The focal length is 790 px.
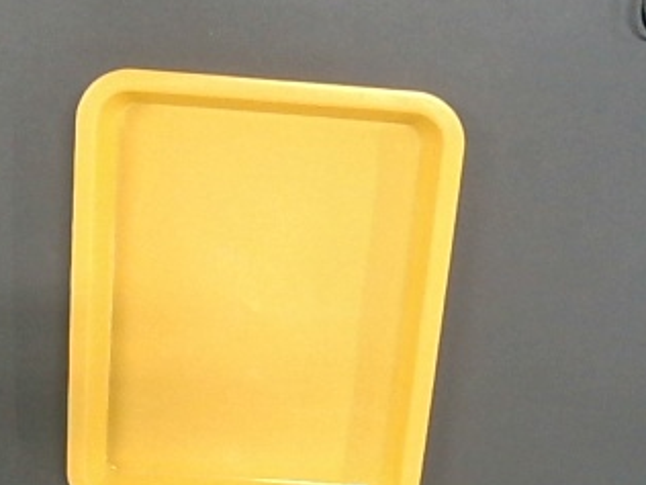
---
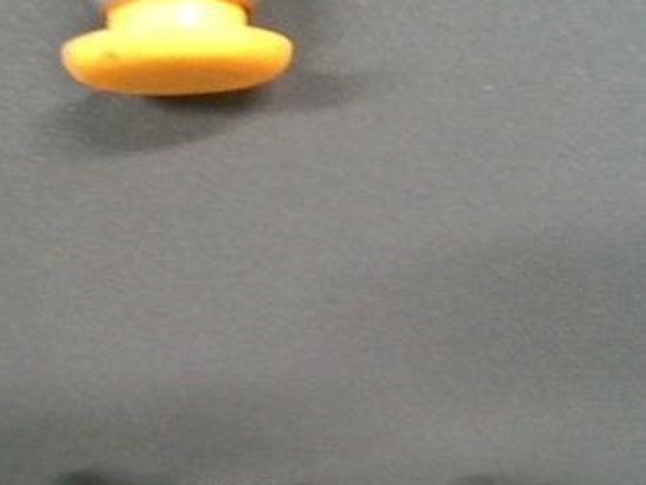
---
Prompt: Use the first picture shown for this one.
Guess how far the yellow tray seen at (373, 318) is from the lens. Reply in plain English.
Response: It's 596 mm away.

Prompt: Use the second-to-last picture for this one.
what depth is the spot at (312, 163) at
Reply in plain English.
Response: The camera is 568 mm from the spot at (312, 163).

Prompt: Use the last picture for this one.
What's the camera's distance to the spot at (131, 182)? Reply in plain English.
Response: Depth: 156 mm.

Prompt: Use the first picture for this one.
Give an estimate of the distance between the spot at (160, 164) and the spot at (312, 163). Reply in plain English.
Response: I'd say 108 mm.

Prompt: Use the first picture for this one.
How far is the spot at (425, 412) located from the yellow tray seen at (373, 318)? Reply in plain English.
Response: Just about 78 mm.

